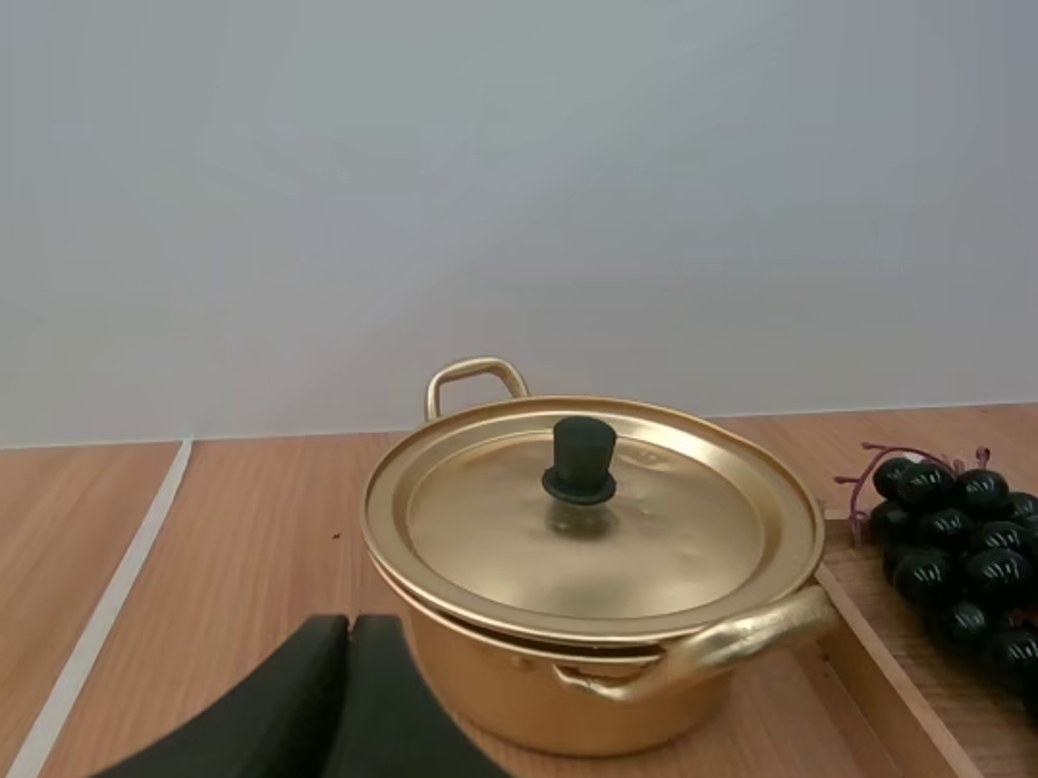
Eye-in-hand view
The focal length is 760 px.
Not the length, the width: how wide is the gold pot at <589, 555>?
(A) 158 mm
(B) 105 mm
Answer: A
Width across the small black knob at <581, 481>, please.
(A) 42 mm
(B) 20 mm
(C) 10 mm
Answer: B
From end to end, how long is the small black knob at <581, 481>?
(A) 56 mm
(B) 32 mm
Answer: B
